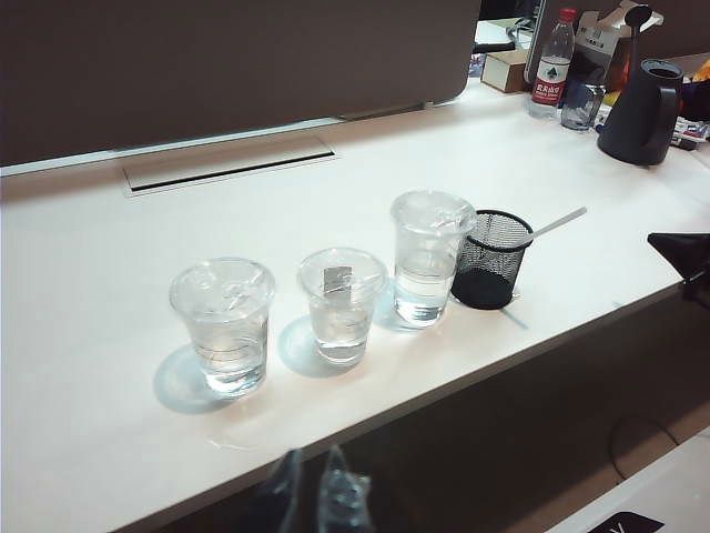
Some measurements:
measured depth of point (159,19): 0.828 m
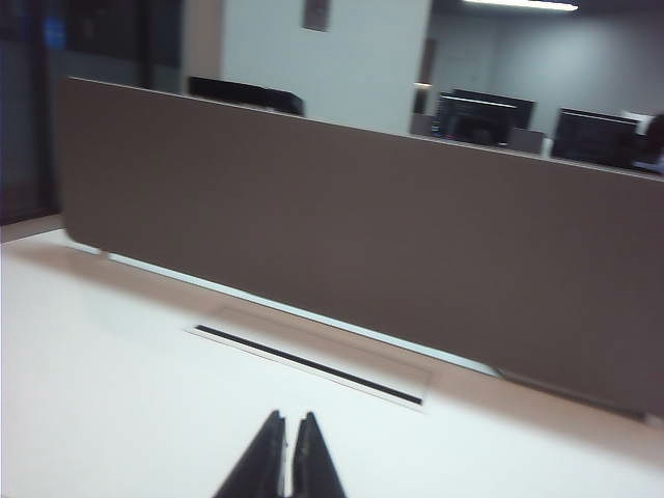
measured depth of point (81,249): 1.001 m
